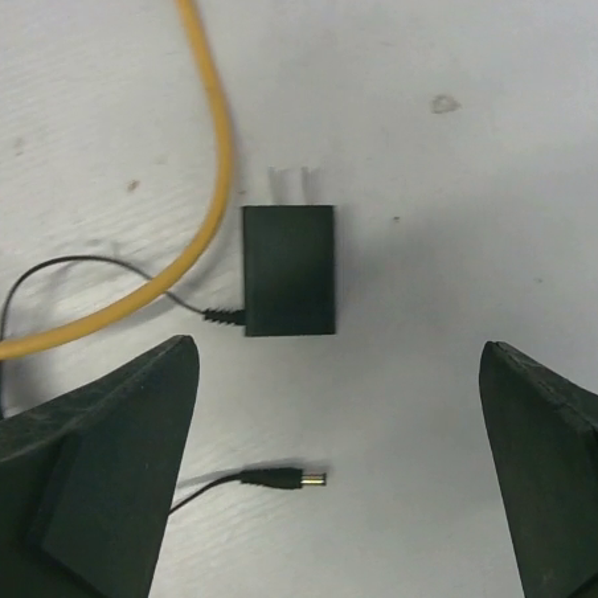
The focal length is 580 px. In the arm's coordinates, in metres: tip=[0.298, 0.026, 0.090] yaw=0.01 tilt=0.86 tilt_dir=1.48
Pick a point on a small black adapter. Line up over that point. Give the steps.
Small black adapter: at (289, 230)
Going straight down, the gripper lands at: (320, 325)
Gap right in the image ≈ -0.012 m
Gap up in the image ≈ 0.035 m
Image right, in the arm's axes = (cos(yaw), sin(yaw)) = (cos(0.01), sin(0.01)) = (1.000, 0.010)
Image up, in the arm's axes = (-sin(yaw), cos(yaw)) = (-0.010, 1.000)
Move = gap right × image right + gap up × image up = -0.012 × (1.000, 0.010) + 0.035 × (-0.010, 1.000) = (-0.012, 0.035) m
Goal = tip + move = (0.298, 0.026) + (-0.012, 0.035) = (0.286, 0.061) m
Length of the move = √((-0.012)² + 0.035²) = 0.037 m
Lined up already (within 0.02 m)? 0.037 ≥ 0.02, so no
